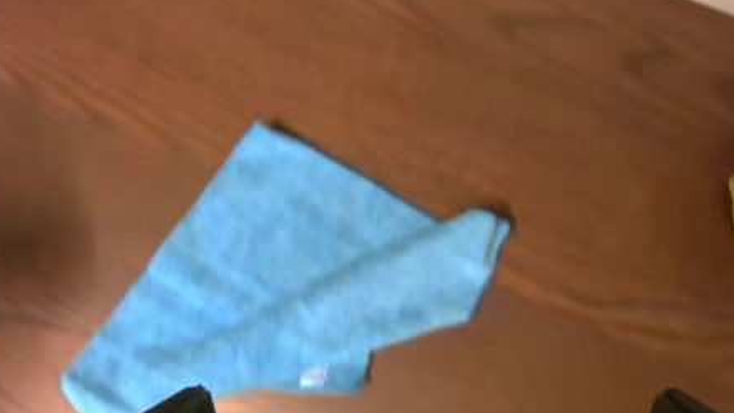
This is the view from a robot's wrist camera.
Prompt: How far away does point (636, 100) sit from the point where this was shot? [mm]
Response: ~500 mm

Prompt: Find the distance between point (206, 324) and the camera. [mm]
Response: ~480 mm

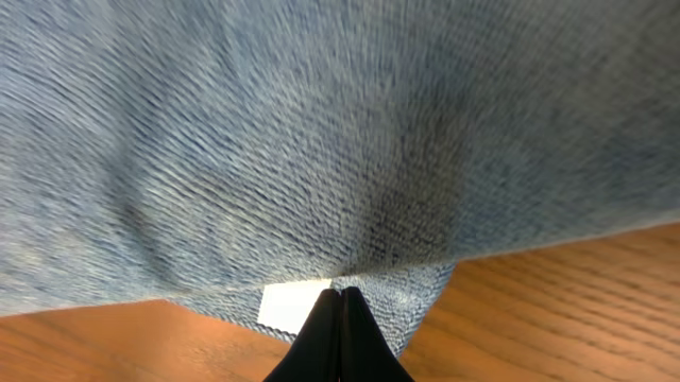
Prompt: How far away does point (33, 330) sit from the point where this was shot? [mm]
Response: ~161 mm

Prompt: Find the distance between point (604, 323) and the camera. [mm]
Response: ~110 mm

